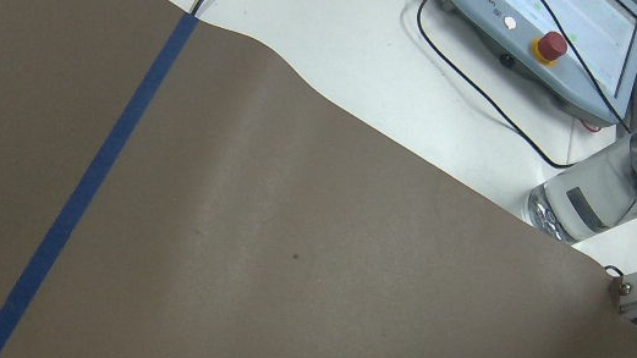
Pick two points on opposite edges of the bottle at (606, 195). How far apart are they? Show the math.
True size ≈ 6.6 cm
Opposite edges: (588, 158), (620, 223)
Apparent size = √((620 - 588)² + (223 - 158)²) = 72 px
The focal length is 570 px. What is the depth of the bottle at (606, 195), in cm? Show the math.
Depth = focal length · true size / apparent size = 570 · 6.6 / 72 = 52.2 cm
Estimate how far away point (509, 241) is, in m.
0.408
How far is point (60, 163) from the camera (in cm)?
29.7
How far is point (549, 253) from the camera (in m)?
0.419
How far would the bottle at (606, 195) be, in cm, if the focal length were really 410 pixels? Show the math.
Depth = focal length · true size / apparent size = 410 · 6.6 / 72 = 37.6 cm
